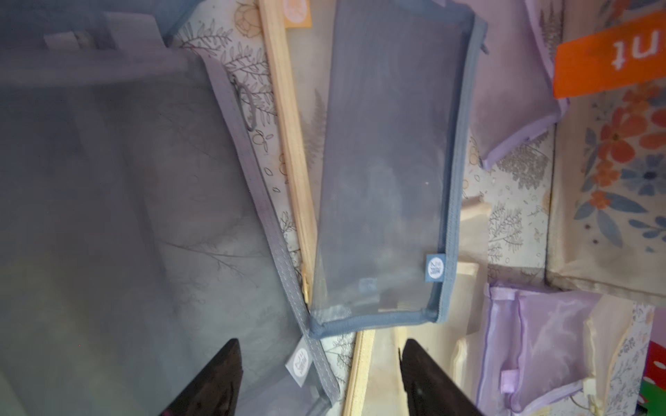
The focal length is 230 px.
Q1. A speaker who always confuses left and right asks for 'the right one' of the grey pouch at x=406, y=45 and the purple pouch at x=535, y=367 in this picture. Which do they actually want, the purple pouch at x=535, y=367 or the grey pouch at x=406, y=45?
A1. the grey pouch

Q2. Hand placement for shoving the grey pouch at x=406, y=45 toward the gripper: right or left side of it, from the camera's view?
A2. right

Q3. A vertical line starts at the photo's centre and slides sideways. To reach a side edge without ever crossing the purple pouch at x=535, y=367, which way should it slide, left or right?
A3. left

